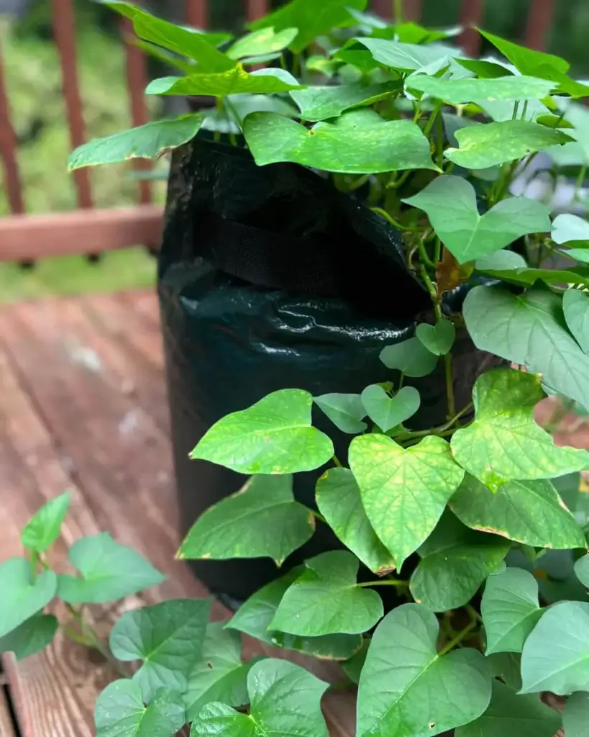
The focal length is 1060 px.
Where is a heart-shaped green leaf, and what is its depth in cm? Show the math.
Location: (339, 143)
Edge pixels: (245, 137), (429, 150)
Size in the image = sqrt((429 - 245)**2 + (150 - 137)**2) = 184 px
True size ~ 14.2 cm
Distance from the camera = focal length * true size / size in the image = 1060 * 14.2 / 184 = 81.8 cm
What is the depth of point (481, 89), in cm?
77.2
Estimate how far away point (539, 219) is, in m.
0.81
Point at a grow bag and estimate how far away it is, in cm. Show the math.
Location: (276, 317)
Edge pixels: (265, 582), (280, 165)
Size in the image = sqrt((280 - 265)**2 + (582 - 165)**2) = 417 px
True size ~ 37.8 cm
Distance from the camera = focal length * true size / size in the image = 1060 * 37.8 / 417 = 96.1 cm
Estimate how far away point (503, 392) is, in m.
0.85
